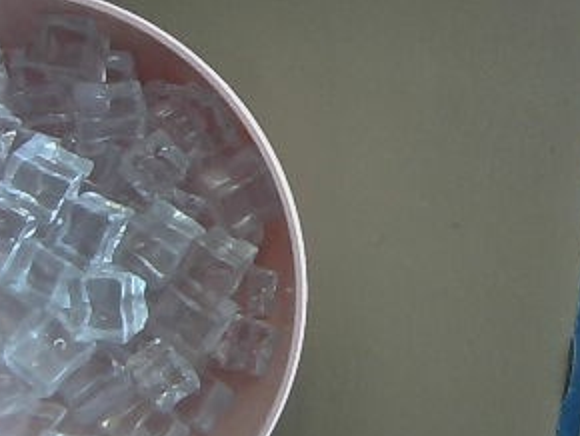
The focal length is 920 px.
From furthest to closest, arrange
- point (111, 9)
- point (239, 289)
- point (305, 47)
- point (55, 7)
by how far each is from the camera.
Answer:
point (305, 47) > point (239, 289) > point (55, 7) > point (111, 9)

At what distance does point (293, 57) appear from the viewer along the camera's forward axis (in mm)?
395

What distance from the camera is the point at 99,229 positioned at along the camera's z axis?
1.160ft

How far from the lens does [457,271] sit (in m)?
0.397

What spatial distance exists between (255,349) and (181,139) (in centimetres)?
8.3

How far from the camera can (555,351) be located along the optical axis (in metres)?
0.395

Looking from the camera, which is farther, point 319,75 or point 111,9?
point 319,75

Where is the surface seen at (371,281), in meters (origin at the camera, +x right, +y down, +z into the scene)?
(0.035, 0.027, 0.405)

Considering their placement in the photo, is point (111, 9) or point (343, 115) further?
point (343, 115)

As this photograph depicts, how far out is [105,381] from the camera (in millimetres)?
373

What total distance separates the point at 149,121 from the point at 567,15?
0.176 meters

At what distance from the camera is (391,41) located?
1.270 feet

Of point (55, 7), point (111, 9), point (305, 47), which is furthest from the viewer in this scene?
point (305, 47)

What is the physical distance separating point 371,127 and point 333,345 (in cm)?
9.7

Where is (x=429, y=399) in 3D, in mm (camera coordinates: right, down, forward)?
(61, 79, 408)

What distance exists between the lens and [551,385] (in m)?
0.398

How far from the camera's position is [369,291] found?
0.406 metres

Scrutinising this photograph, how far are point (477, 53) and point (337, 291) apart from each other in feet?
0.392

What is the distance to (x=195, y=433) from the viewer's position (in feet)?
1.217

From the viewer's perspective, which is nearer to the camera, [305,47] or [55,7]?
[55,7]

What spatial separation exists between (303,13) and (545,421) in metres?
0.205

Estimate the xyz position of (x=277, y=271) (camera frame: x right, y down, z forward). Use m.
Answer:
(-0.004, 0.019, 0.337)

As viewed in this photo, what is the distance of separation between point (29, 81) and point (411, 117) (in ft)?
0.499
